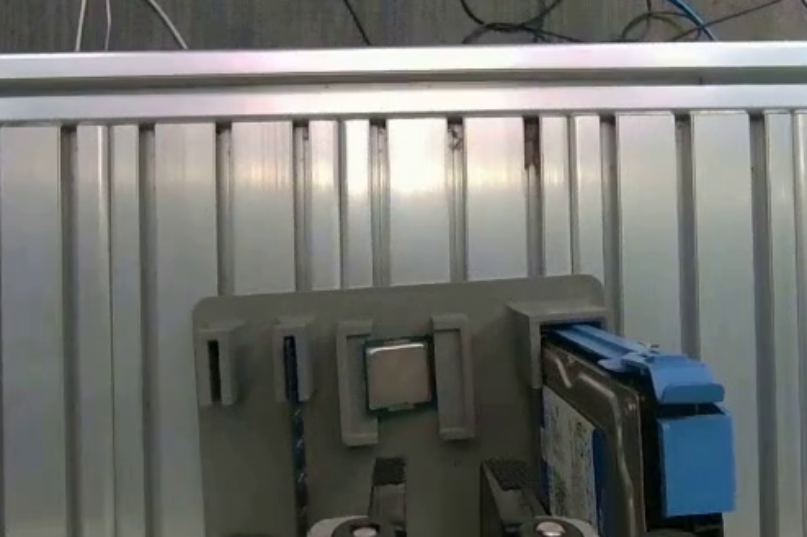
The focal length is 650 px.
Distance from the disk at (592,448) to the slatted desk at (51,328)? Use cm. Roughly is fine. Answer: Around 27 cm.
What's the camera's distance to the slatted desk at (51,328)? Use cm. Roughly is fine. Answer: Estimated at 33 cm.
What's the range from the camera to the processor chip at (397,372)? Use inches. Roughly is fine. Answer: Close to 12 in.
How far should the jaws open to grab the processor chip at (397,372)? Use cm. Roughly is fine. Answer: Roughly 3 cm.
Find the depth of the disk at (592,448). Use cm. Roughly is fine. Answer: About 22 cm from the camera.
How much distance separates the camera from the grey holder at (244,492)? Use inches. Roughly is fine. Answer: Around 13 in.
